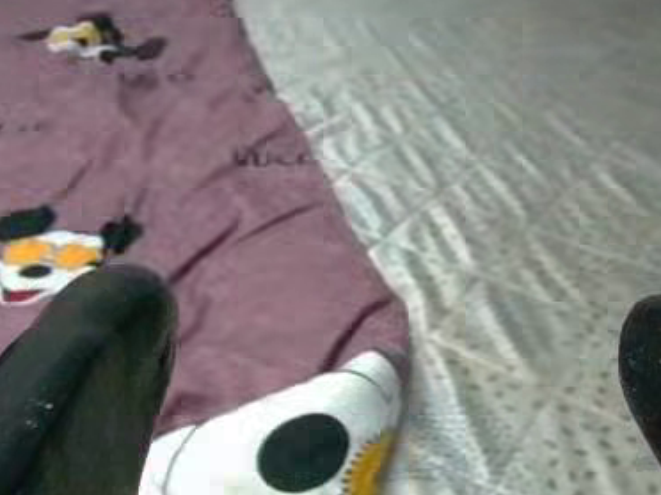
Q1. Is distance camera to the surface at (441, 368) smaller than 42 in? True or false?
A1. True

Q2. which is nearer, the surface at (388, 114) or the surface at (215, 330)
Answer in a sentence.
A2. Pretty sure it's the surface at (215, 330).

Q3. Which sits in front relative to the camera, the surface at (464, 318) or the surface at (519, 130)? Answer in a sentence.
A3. The surface at (464, 318) is nearer.

